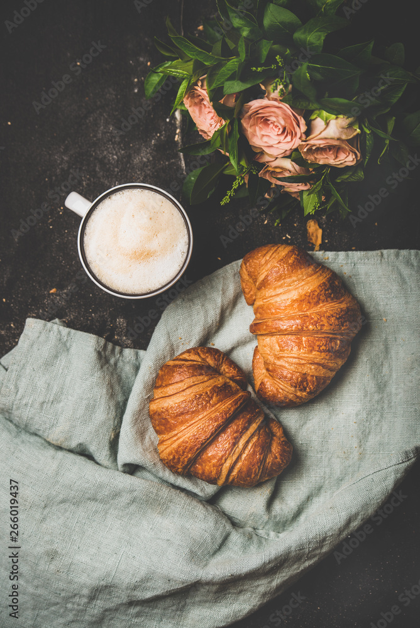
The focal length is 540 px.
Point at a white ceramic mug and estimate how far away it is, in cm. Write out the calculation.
Location: (85, 215)
Edges: (68, 196), (182, 272)
Apparent span = √((182 − 68)² + (272 − 196)²) = 137 px
Physical span ≈ 11.4 cm
Depth = focal length × physical span ÷ apparent span = 540 × 11.4 ÷ 137 = 44.9 cm
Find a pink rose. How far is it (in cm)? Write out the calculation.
Location: (272, 127)
Edges: (242, 109), (300, 143)
Apparent span = √((300 − 242)² + (143 − 109)²) = 67 px
Physical span ≈ 4.7 cm
Depth = focal length × physical span ÷ apparent span = 540 × 4.7 ÷ 67 = 37.9 cm
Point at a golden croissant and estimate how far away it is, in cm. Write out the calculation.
Location: (296, 322)
Edges: (286, 244), (303, 402)
Apparent span = √((303 − 286)² + (402 − 244)²) = 159 px
Physical span ≈ 13.9 cm
Depth = focal length × physical span ÷ apparent span = 540 × 13.9 ÷ 159 = 47.2 cm
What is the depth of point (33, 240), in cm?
52.9
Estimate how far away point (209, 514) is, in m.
0.49
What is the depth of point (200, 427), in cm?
45.5
